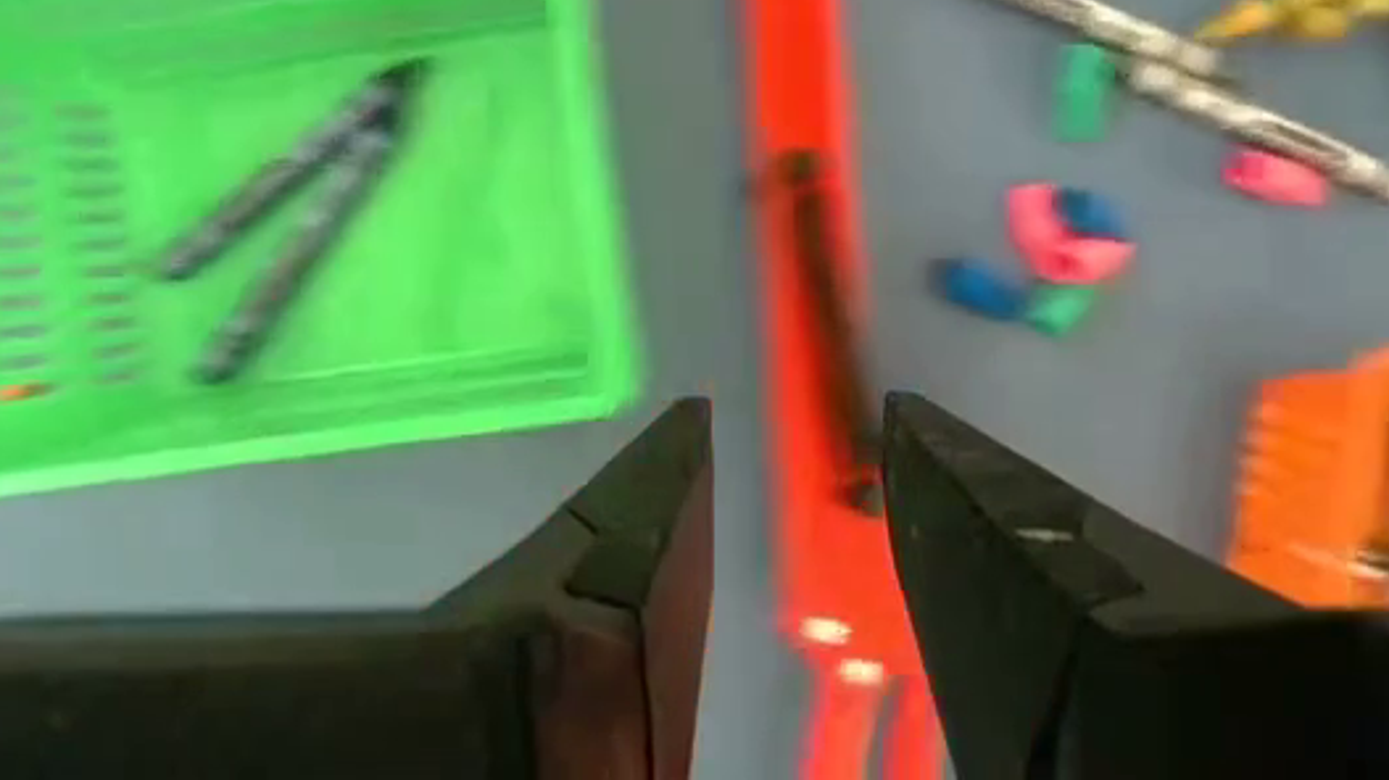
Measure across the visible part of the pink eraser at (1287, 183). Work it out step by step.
Physical span ~ 2.7 cm
Opposite edges: (1229, 164), (1326, 196)
Span in the image = sqrt((1326 - 1229)**2 + (196 - 164)**2) = 102 px
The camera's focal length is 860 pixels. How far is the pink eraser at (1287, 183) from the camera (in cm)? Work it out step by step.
Distance = focal length * physical span / span in the image = 860 * 2.7 / 102 = 22.8 cm
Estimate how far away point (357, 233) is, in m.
0.235
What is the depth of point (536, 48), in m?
0.230
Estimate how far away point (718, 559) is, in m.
0.236
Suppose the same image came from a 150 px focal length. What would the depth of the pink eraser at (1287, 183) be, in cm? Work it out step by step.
Distance = focal length * physical span / span in the image = 150 * 2.7 / 102 = 4.0 cm
